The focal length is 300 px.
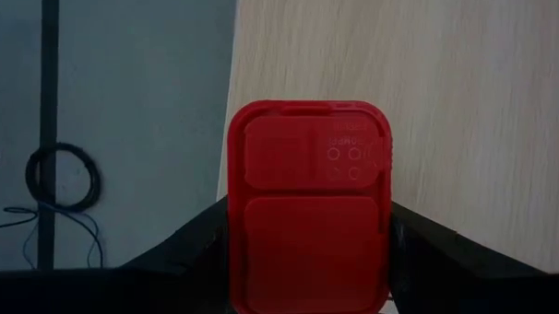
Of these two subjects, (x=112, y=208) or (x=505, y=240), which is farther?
(x=112, y=208)

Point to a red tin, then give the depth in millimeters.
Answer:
(308, 231), 85 millimeters

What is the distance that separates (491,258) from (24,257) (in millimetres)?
1652

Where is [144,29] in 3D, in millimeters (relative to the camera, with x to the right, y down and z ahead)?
(-517, -487, 1145)

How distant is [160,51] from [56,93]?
0.46m

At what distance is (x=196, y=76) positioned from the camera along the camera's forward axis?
113.2 cm

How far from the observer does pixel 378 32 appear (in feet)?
0.92

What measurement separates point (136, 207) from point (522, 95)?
122.7 centimetres

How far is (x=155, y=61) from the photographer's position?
1.15m

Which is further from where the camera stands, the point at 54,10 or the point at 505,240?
the point at 54,10

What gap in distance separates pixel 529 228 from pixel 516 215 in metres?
0.02

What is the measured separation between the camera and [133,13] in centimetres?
114.7

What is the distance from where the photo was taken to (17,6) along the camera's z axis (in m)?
1.19

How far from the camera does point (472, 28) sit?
10.68 inches

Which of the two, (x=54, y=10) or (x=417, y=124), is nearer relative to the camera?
(x=417, y=124)

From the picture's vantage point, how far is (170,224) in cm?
116.7

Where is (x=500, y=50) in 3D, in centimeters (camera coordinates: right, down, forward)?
(20.4, -9.9, 27.0)

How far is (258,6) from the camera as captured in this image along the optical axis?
0.29 metres
